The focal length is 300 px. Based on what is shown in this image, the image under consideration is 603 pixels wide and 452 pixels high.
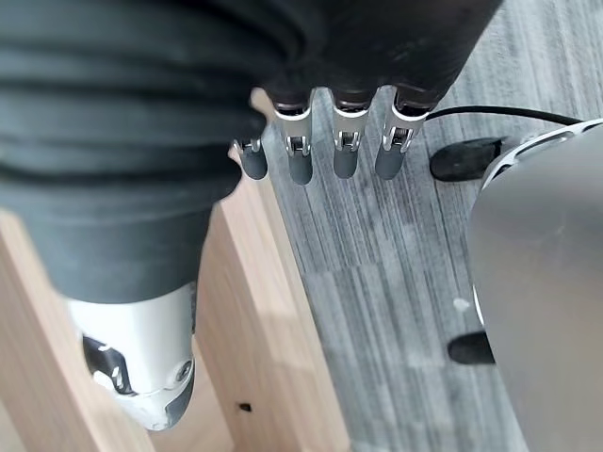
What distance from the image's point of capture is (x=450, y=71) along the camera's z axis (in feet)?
0.26

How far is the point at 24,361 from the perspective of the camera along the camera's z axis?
50.8cm

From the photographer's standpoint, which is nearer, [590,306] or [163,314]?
[163,314]

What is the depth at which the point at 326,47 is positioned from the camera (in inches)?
2.48

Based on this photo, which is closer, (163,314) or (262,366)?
(163,314)

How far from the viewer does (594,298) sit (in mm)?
92

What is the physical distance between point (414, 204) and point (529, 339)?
51.8 cm

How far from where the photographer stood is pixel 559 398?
104 millimetres

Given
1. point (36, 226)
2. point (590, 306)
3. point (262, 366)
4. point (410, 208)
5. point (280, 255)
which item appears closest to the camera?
point (36, 226)

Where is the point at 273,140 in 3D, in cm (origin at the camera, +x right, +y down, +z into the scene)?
(-3.2, -23.5, 69.3)

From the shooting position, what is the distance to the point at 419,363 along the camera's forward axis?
26.07 inches

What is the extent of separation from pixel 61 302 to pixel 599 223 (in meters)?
0.53

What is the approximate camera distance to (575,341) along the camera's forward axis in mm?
97

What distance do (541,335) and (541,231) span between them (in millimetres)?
39

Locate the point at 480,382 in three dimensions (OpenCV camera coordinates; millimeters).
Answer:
(398, 293, 614)

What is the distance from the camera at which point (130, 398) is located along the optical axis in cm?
7.1

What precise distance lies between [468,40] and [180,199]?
73 millimetres

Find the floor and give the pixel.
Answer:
(377, 283)
